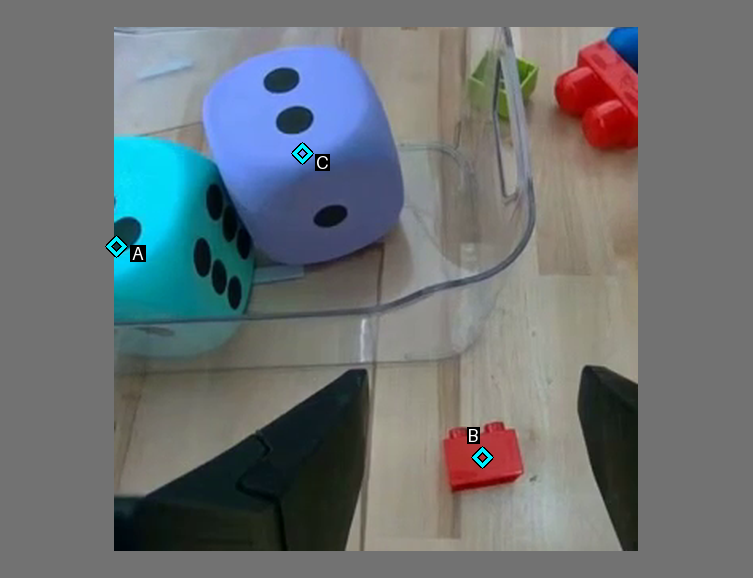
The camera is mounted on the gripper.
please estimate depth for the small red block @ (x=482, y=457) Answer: 8.5 inches
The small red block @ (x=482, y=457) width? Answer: 1.2 inches
